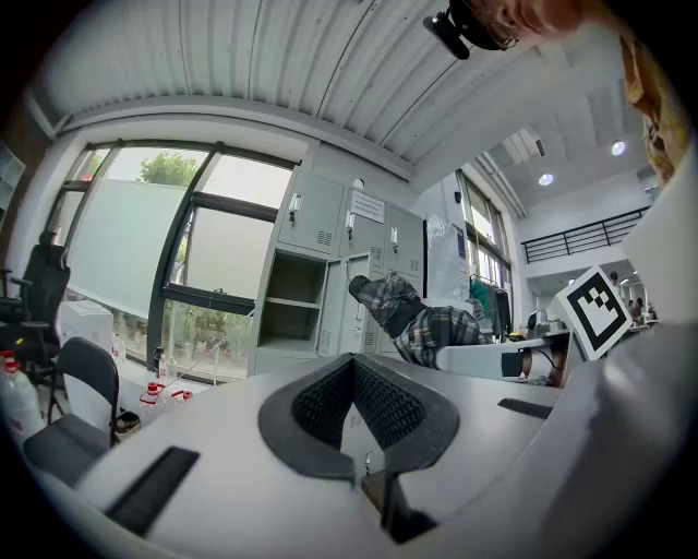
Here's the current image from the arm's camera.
Prompt: Of the spot at (x=474, y=232) and the spot at (x=248, y=368), is the latter farther from the camera?
Options: No | Yes
Response: No

Prompt: Of the spot at (x=261, y=359) and the spot at (x=485, y=357), is the latter farther from the camera?
Options: No | Yes
Response: No

Prompt: Of the spot at (x=273, y=158) and the spot at (x=291, y=340), is the latter farther from the camera?
Options: Yes | No
Response: No

Prompt: how far away is the spot at (x=364, y=256) from the camera in this shot
Options: 61.2 cm | 35.2 cm
Response: 61.2 cm

